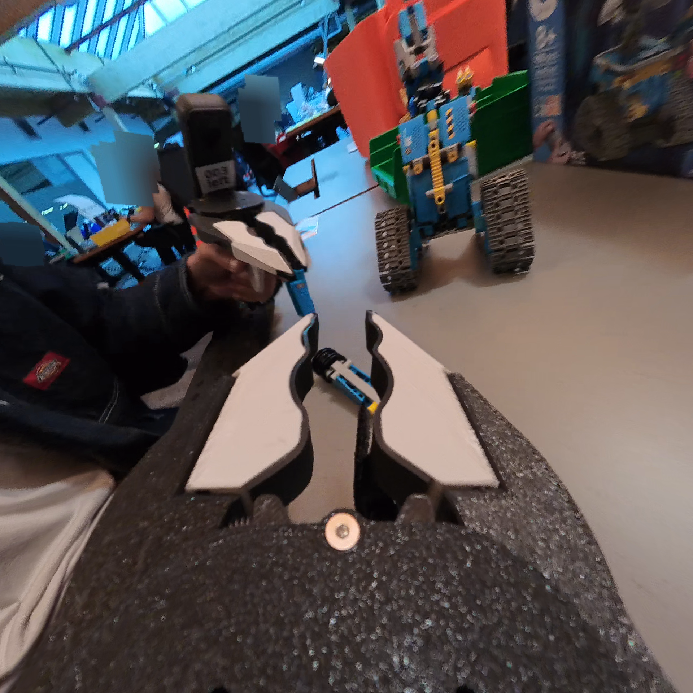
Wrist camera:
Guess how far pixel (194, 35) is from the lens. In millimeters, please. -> About 4655 millimeters
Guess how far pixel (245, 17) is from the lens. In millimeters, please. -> About 4624 millimeters
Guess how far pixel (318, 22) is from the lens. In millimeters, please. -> About 4818 millimeters
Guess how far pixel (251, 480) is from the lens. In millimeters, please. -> About 64 millimeters
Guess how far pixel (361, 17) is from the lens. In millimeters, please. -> About 4891 millimeters
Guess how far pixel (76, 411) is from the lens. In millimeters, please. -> About 343 millimeters
